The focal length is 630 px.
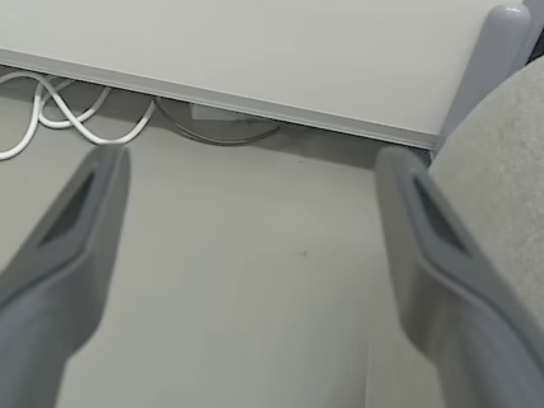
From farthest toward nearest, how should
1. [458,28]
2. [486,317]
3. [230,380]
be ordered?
[458,28]
[230,380]
[486,317]

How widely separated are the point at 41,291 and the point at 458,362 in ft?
0.168

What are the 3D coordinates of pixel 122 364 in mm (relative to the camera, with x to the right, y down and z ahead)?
(-121, 128, 513)

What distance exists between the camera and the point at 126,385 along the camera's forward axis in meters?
0.500

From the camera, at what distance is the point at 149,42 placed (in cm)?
62.7

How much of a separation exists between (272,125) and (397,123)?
159 mm

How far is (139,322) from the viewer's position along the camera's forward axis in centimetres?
54.2

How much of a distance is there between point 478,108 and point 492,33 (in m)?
0.256

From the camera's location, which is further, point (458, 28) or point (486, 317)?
point (458, 28)

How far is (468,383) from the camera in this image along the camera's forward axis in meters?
0.074

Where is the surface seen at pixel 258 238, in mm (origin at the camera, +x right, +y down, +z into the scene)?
(-14, 34, 631)

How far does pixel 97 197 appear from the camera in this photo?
9.2 cm

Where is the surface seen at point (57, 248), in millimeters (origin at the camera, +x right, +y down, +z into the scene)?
(-29, 6, 83)

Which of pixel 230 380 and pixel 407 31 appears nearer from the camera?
pixel 230 380

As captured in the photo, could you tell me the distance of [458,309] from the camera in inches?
3.07

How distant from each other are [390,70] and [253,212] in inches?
8.00

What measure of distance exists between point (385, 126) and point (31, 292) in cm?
61.6

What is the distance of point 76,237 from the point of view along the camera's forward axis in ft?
0.278

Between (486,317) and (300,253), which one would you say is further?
(300,253)

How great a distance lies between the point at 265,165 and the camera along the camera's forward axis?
0.711 metres

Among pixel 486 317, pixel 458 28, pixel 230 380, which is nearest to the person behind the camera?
pixel 486 317

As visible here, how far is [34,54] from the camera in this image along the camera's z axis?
0.651 m

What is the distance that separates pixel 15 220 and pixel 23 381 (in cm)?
56.6
